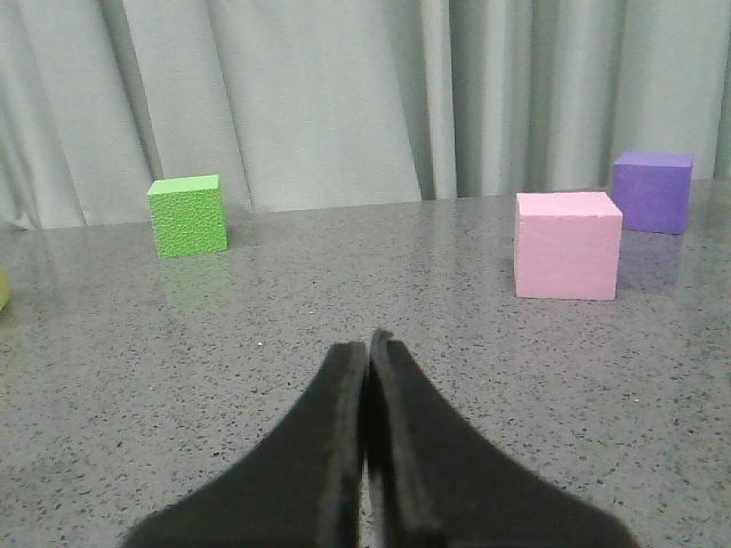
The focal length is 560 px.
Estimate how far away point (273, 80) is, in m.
0.603
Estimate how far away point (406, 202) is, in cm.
64.6
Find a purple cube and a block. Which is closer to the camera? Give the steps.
Purple cube: pixel (651, 191), depth ≈ 48.8 cm
Block: pixel (567, 231), depth ≈ 36.5 cm
Depths: 36.5 < 48.8
Closer: block
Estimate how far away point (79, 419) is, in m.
0.283
